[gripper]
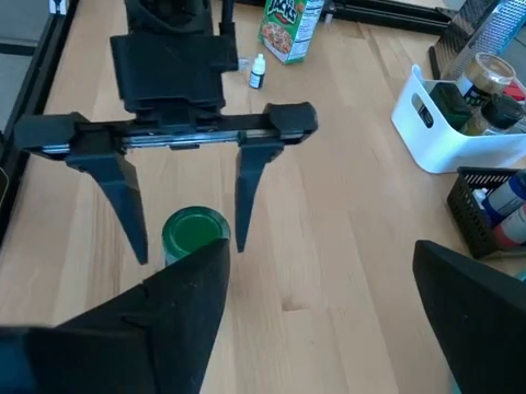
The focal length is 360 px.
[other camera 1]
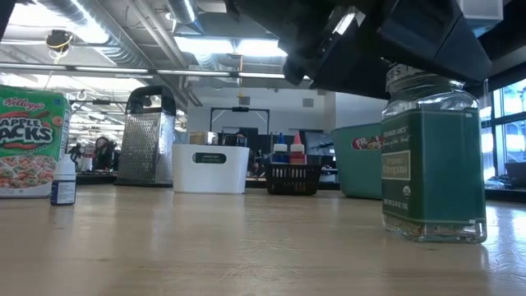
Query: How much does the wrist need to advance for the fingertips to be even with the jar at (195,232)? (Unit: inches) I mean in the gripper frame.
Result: 4.6 in
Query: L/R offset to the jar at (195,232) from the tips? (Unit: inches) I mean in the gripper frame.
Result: 2.9 in left
